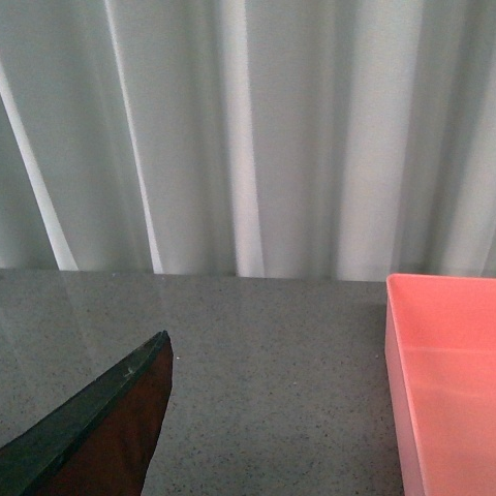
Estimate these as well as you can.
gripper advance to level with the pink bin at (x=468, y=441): 0.183 m
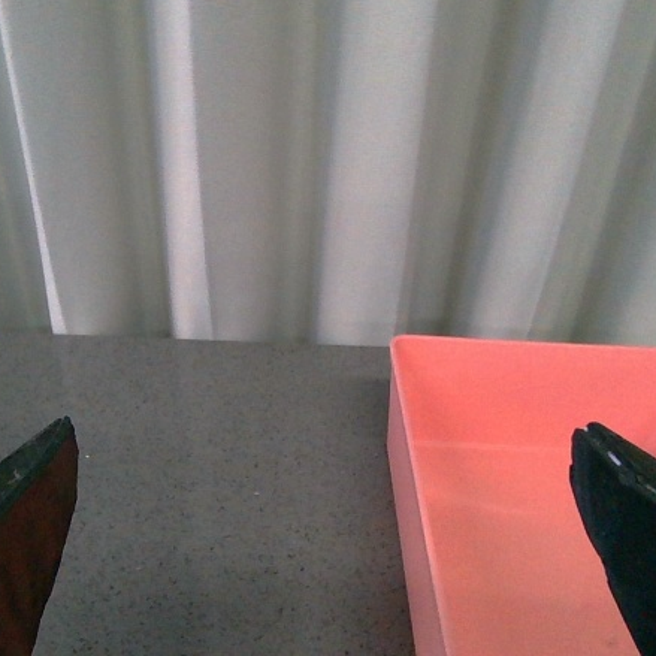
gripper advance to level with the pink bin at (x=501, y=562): 0.194 m
